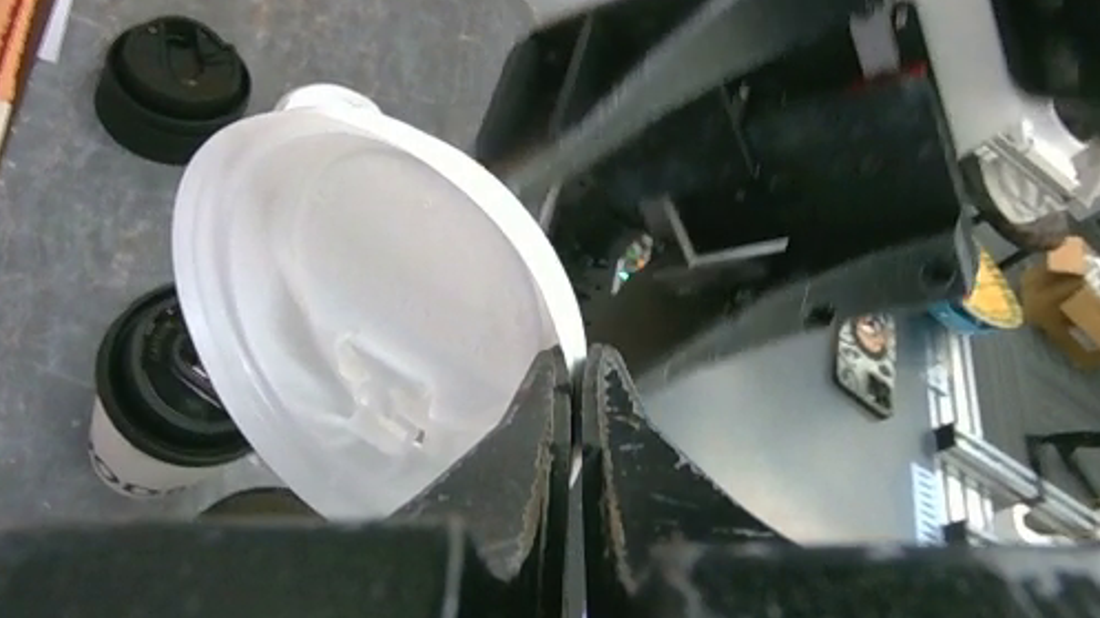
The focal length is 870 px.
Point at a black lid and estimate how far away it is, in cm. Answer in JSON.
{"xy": [171, 85], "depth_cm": 54.3}
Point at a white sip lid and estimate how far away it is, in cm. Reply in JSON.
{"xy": [375, 295], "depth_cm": 16.3}
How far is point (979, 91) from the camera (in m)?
0.222
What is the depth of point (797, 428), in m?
0.807
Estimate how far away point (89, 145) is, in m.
0.549
